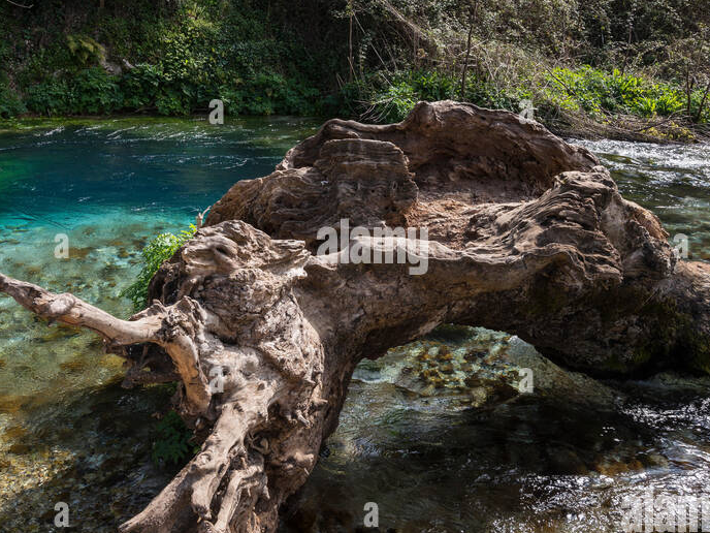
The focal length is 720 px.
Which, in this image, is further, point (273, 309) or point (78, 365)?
point (78, 365)

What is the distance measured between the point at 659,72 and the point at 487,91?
555cm

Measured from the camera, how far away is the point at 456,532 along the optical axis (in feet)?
12.7

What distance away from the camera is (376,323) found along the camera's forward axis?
436cm

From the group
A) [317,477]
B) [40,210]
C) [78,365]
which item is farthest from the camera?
[40,210]

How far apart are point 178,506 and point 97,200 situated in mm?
9234

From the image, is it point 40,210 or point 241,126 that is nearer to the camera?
point 40,210

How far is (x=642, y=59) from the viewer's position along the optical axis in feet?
61.0

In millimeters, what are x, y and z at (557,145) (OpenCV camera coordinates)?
(1460, -866, 5145)

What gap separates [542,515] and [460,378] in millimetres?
1762

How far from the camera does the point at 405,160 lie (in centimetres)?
468

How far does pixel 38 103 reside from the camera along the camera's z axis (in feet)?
59.3

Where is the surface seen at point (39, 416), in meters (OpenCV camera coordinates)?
(-2.17, 1.04, 4.96)

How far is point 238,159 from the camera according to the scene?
13802mm

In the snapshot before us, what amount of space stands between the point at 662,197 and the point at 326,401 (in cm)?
862

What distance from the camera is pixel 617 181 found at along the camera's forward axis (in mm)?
11929

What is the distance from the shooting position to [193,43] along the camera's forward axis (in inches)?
781

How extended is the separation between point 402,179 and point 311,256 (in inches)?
39.7

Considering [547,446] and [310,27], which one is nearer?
[547,446]

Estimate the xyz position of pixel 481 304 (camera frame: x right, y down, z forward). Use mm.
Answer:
(854, 258, 4790)

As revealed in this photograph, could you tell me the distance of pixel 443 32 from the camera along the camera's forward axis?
17239 mm

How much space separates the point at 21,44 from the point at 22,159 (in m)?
7.37

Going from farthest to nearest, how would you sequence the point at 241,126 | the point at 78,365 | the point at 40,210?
the point at 241,126 → the point at 40,210 → the point at 78,365
